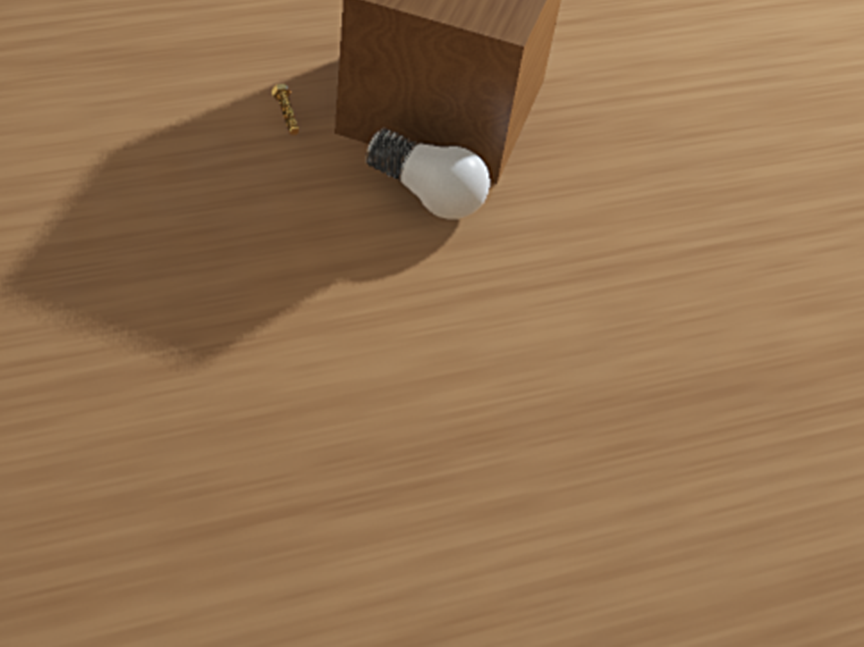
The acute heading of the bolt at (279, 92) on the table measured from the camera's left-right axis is 73°.
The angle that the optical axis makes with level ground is 51°.
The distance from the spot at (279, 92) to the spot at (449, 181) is 0.068 meters.
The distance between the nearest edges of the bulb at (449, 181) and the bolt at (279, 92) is 0.025 meters.
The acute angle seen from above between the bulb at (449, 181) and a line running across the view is 30°.
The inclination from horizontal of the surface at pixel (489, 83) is 90°.
